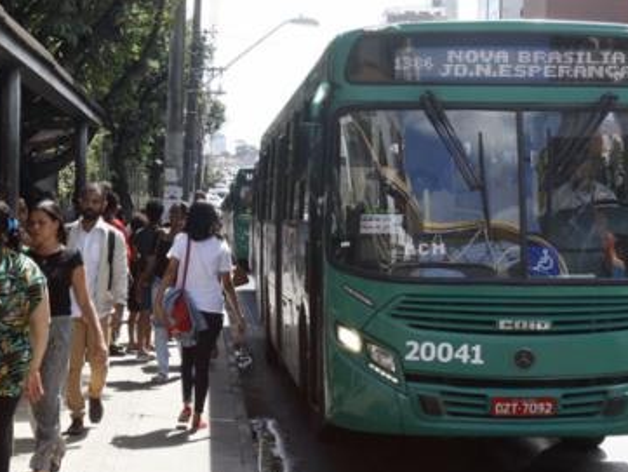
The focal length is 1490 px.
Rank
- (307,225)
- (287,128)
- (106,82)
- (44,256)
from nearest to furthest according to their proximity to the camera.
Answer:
(44,256) < (307,225) < (287,128) < (106,82)

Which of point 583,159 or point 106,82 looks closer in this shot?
point 583,159

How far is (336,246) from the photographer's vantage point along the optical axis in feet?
32.3

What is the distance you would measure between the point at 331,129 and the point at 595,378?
7.71 feet

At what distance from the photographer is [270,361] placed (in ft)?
60.4

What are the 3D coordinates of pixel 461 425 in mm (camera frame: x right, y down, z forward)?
(926, 1189, 9407)

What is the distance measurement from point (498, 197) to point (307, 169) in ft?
6.06

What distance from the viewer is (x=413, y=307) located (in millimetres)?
9444

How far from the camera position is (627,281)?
955 centimetres

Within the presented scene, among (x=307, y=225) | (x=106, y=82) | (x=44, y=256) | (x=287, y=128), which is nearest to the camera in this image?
(x=44, y=256)

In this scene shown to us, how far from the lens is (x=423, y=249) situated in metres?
9.53

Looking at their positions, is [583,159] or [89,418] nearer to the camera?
[583,159]

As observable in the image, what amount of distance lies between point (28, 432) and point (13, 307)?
4157mm

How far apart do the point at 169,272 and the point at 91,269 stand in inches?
25.6

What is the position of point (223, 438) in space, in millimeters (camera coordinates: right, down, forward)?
(-687, 1535, 11319)

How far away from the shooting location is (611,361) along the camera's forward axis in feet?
31.2

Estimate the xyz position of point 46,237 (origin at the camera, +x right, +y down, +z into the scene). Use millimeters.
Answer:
(-1630, 10, 9031)

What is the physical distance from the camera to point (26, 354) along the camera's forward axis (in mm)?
7356

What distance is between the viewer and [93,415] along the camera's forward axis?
1120 cm

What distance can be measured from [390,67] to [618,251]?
1894 millimetres

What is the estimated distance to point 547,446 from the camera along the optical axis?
39.8 feet

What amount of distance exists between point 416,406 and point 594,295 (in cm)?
132

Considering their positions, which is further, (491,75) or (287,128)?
(287,128)
